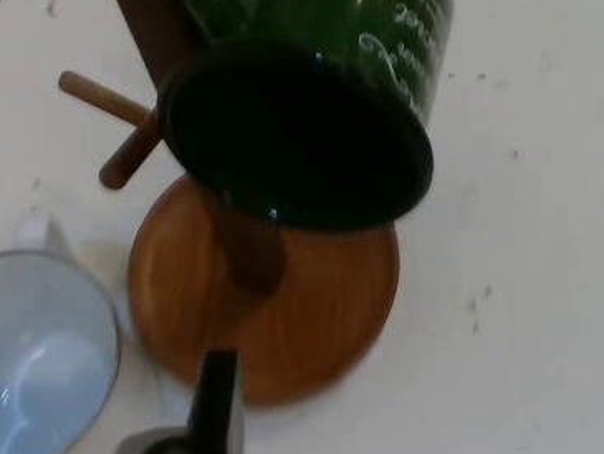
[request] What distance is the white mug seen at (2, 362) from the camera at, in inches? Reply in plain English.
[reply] The white mug seen at (2, 362) has a depth from the camera of 21.0 inches.
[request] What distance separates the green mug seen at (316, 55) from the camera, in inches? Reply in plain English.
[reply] The green mug seen at (316, 55) is at a depth of 11.3 inches.
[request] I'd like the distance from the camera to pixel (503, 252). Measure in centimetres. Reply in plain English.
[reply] In camera coordinates, pixel (503, 252) has a depth of 54.1 centimetres.
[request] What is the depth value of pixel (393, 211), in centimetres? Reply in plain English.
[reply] The distance between the lens and pixel (393, 211) is 33.1 centimetres.
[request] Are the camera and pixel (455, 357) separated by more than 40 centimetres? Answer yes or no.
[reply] Yes
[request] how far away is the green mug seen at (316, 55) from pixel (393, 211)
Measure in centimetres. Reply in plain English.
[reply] The 3D distance between pixel (393, 211) and the green mug seen at (316, 55) comes to 6.8 centimetres.
